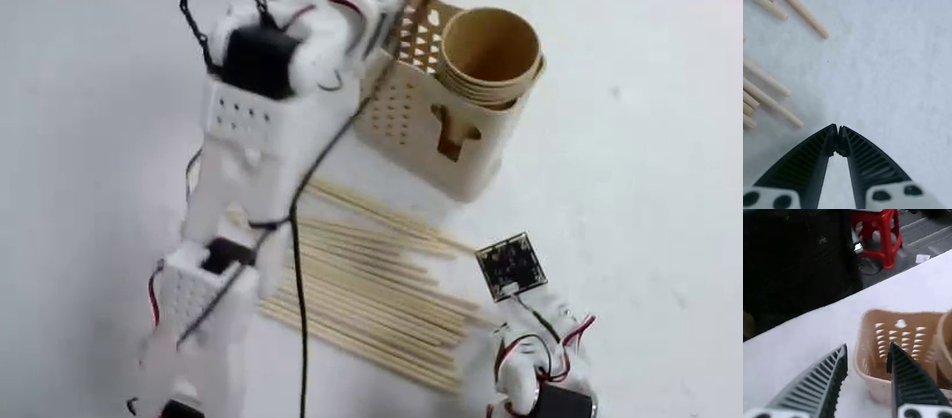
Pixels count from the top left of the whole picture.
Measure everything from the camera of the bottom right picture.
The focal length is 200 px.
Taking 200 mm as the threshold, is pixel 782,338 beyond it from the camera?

yep

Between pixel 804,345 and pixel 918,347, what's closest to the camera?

pixel 918,347

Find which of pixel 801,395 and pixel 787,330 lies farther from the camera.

pixel 787,330

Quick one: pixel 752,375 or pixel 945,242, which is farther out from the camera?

pixel 945,242

